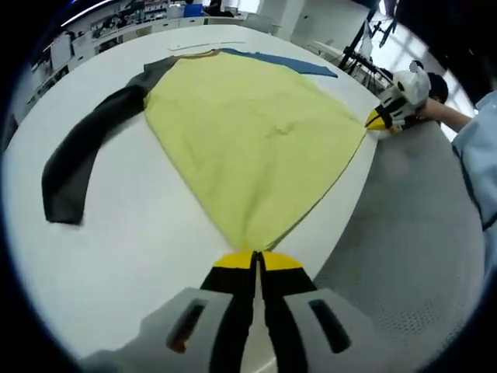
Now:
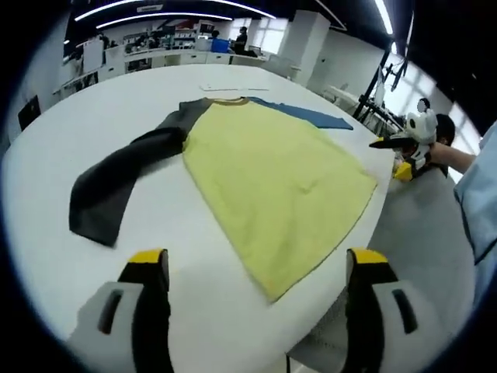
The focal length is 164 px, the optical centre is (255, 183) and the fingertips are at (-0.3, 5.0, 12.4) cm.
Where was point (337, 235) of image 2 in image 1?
[323, 182]
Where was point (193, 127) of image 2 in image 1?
[157, 85]
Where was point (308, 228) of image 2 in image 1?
[288, 174]
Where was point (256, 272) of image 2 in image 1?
[227, 229]
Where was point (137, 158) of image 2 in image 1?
[98, 125]
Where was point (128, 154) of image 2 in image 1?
[89, 121]
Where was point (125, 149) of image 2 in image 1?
[87, 117]
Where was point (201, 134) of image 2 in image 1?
[166, 91]
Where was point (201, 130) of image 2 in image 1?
[166, 87]
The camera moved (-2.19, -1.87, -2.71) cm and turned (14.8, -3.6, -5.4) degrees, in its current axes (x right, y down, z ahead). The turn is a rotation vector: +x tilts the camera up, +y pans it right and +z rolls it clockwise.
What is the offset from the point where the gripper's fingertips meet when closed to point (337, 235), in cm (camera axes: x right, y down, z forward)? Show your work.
In image 1: (323, 182)
Lens distortion: too large to triangulate
Depth by eye ≈ 20.2 cm
Right of the camera ≈ 11.5 cm
Down from the camera ≈ 7.2 cm
From the fingertips = (right, down, depth) - fingertips = (11.5, 7.2, 20.2) - (-0.3, 5.0, 12.4) = (11.8, 2.2, 7.8) cm
Would closing now pinch that exact spot? no
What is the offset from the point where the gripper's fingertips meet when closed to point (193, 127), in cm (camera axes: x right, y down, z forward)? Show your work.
In image 1: (157, 85)
Lens distortion: too large to triangulate
Depth by eye ≈ 27.8 cm
Right of the camera ≈ -11.5 cm
Down from the camera ≈ -10.4 cm
From the fingertips = (right, down, depth) - fingertips = (-11.5, -10.4, 27.8) - (-0.3, 5.0, 12.4) = (-11.2, -15.4, 15.4) cm
Would closing now pinch that exact spot? no
